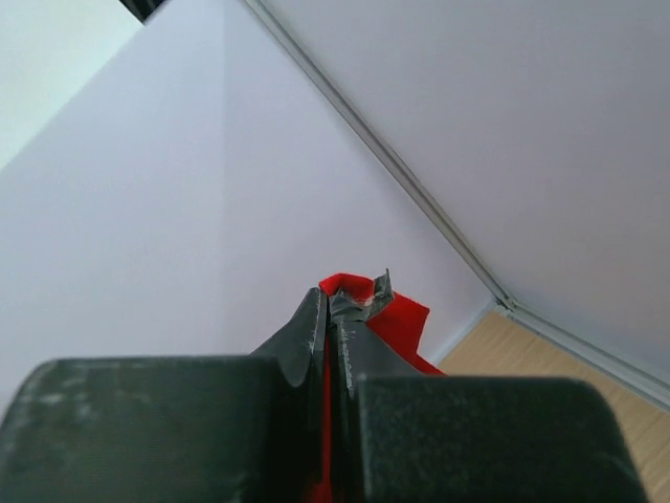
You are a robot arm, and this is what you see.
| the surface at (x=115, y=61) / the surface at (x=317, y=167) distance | 41cm |
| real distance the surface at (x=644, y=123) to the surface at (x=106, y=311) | 88cm |
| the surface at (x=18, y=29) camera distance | 70cm |
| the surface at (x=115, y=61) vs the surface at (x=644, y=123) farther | the surface at (x=115, y=61) |
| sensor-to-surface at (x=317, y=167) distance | 85cm |
